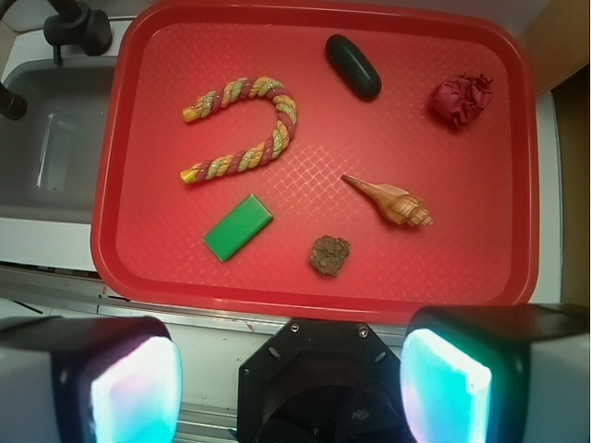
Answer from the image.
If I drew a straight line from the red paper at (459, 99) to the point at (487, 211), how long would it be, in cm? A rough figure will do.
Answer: approximately 11 cm
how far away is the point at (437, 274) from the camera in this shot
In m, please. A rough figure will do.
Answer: approximately 0.28 m
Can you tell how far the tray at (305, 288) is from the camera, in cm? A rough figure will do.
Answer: approximately 28 cm
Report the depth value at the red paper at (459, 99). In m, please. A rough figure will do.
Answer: approximately 0.26 m
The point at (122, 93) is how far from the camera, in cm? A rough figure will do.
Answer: approximately 30 cm
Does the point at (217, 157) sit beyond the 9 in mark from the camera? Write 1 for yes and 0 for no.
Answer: 1
